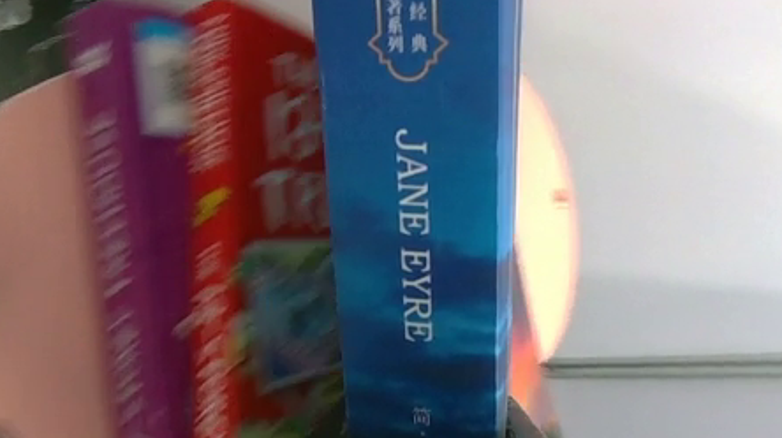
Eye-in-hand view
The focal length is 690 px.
Input: Moving forward 100 mm along where it's aimed, does the hand stay short of the purple book at (x=127, y=44)? Answer yes or no.
Output: no
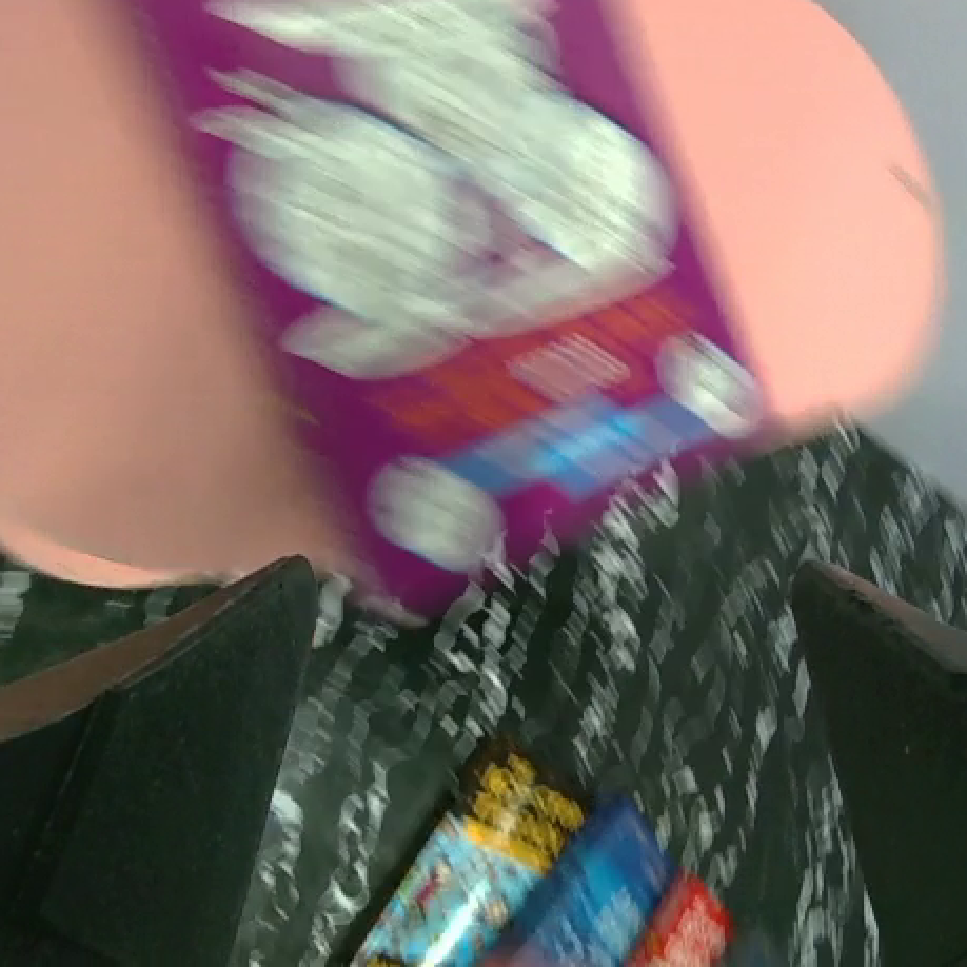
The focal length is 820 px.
Input: Moving forward 300 mm along where it's aimed, does the hand stay short of the purple book at (x=426, y=154)? Answer yes or no.
Output: no
